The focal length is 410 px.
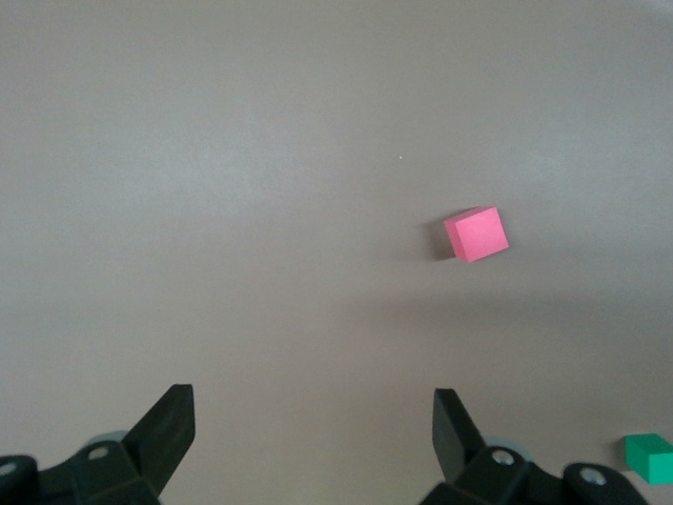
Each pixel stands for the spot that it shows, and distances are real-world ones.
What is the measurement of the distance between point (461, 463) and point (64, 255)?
687 millimetres

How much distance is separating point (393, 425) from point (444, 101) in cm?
50.7

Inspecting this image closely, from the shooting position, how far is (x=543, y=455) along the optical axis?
0.66m

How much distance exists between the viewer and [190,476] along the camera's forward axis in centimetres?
67.1

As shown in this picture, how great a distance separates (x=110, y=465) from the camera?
0.329 ft

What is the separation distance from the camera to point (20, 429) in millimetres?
663

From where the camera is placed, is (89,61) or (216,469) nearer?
(89,61)

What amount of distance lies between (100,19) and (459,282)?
650 millimetres

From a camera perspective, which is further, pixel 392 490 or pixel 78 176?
pixel 392 490

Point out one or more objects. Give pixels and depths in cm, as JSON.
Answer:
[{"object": "green cube", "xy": [650, 458], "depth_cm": 60.7}, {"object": "red cube", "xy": [475, 233], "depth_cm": 55.5}]

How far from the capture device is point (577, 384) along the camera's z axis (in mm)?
644

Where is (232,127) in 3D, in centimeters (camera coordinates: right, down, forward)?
(-15.7, -19.0, 59.8)

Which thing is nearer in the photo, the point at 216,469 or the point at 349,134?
the point at 349,134

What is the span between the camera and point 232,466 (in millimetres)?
668

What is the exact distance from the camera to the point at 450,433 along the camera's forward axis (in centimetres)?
12.6

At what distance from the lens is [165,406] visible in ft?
0.42

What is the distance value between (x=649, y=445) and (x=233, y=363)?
660 millimetres

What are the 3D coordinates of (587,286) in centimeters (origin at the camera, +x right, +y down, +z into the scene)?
(38.2, 4.6, 62.5)
